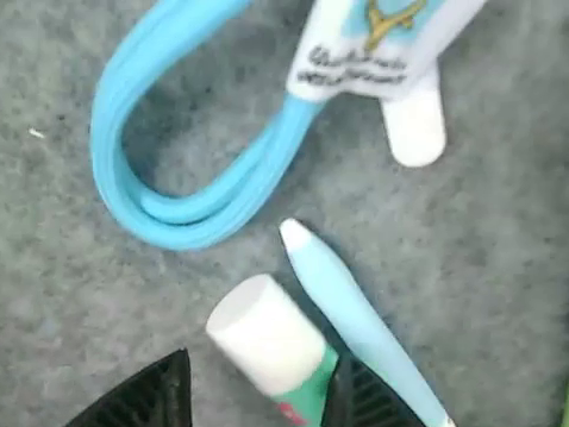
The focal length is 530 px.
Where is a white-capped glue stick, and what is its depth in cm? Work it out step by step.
Pixel: (258, 327)
Opposite edges: (264, 394), (323, 338)
Size in pixels = √((323 - 264)² + (394 - 338)²) = 81 px
True size ≈ 2.0 cm
Distance from the camera = focal length · true size / size in pixels = 530 · 2.0 / 81 = 13.1 cm
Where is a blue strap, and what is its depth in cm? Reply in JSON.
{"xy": [174, 223], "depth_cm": 12.3}
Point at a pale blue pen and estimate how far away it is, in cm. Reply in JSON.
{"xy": [325, 278], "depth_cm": 12.8}
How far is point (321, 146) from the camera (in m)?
0.12
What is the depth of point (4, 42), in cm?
11.2
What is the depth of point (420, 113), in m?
0.11
